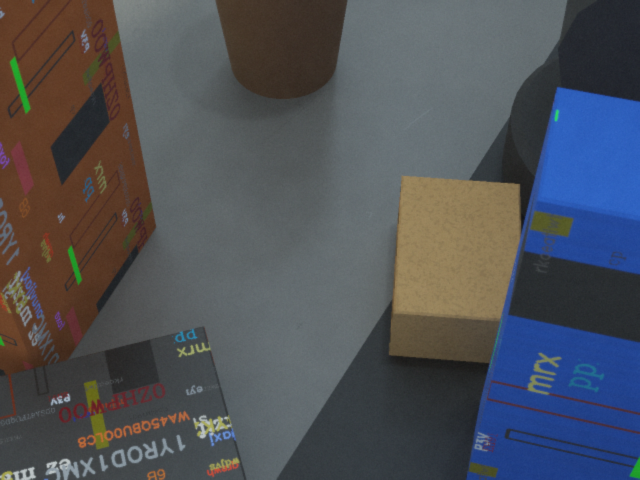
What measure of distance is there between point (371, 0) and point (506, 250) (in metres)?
0.190

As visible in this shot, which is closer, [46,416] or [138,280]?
[46,416]

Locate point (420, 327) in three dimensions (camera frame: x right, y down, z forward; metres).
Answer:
(0.038, 0.033, 0.422)

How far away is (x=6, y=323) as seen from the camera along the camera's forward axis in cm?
39.2

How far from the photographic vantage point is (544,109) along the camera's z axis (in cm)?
47.3

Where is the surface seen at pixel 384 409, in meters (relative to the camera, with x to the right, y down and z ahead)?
(0.025, 0.065, 0.427)

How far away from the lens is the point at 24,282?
384 mm

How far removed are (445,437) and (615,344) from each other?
0.126 meters

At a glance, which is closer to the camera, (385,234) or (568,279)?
(568,279)

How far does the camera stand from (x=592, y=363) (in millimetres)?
318

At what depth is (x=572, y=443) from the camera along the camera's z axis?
357 millimetres

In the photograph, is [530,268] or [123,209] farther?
[123,209]

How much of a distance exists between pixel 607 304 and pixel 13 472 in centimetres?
21.0

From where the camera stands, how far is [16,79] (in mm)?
337

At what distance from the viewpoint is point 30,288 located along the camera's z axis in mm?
390

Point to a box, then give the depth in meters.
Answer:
(452, 266), 0.427 meters

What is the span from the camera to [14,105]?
0.341m

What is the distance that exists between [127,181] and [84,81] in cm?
6.6
